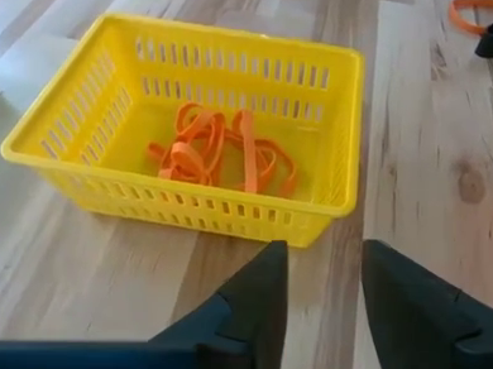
the yellow basket width, estimated - 15 centimeters
distance from camera to the yellow basket - 25 centimeters
